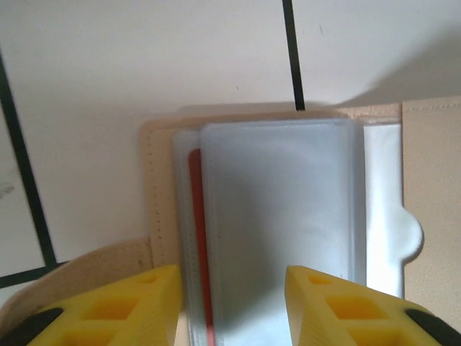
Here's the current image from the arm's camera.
Relative to the gripper's fingertips, what are the x, y and z of the red credit card? Camera axes x right, y down, z forward; units cm.
(-1.3, -4.0, 0.4)

